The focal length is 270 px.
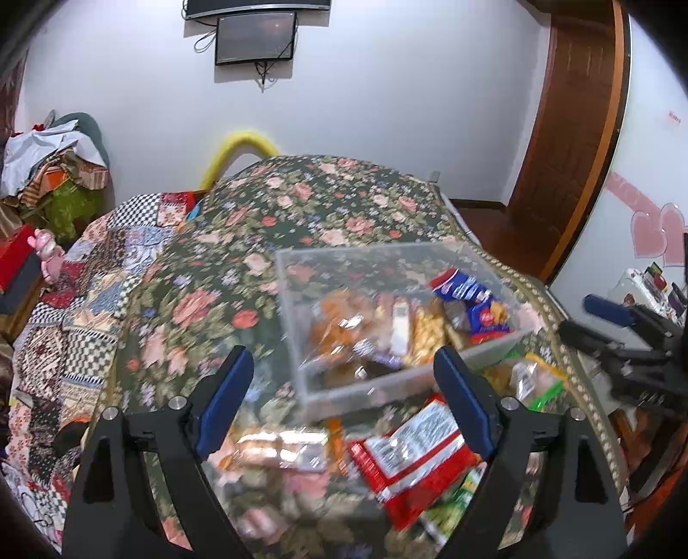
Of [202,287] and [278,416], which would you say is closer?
[278,416]

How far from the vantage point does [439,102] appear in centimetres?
134.5

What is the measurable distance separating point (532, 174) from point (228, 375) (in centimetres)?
236.9

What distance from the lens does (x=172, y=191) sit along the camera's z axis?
1264 millimetres

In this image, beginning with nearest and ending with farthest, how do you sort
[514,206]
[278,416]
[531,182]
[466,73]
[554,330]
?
[278,416], [554,330], [466,73], [531,182], [514,206]

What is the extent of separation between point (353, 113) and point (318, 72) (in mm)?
323

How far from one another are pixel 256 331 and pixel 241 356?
183 millimetres

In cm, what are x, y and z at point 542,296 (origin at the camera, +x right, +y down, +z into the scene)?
(32.9, 3.1, 35.3)

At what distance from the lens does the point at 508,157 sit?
175.9cm

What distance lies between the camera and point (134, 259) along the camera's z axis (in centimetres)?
65.8

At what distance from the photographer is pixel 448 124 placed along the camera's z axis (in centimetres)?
147.3

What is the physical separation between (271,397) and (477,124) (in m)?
2.047

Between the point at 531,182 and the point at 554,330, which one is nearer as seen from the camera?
the point at 554,330

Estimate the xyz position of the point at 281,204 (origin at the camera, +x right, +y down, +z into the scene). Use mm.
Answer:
(-134, -152, 527)

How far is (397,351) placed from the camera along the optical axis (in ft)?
0.724

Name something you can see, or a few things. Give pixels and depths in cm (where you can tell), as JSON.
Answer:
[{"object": "flowered bed cover", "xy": [310, 202], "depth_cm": 56.3}, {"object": "clear tub", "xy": [301, 301]}, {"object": "red packet", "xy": [413, 460], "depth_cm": 17.0}]

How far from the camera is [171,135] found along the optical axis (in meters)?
1.054

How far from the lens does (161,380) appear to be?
0.223 m
